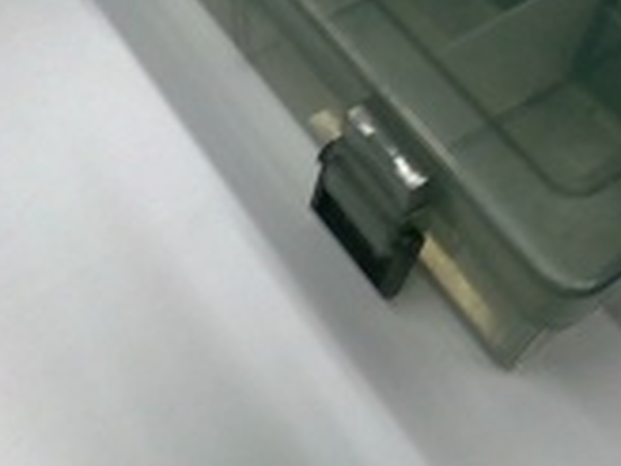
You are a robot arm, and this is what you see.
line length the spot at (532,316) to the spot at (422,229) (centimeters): 2.6
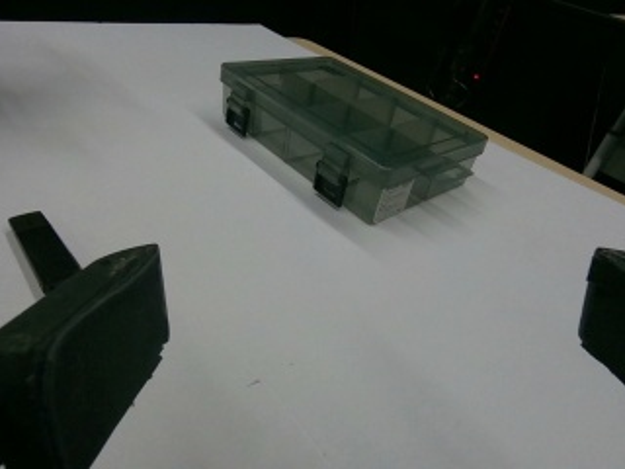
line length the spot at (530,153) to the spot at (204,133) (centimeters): 39.2
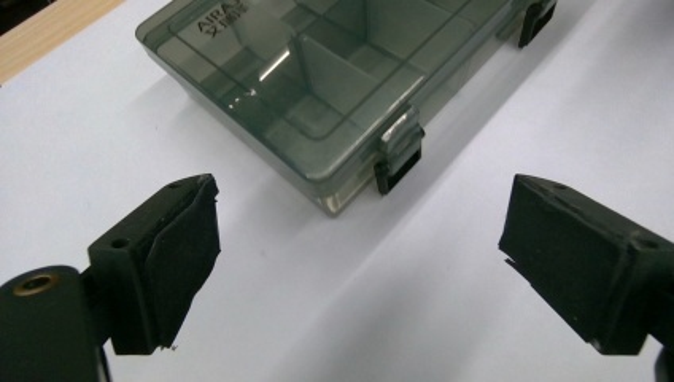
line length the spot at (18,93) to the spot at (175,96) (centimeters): 11.7
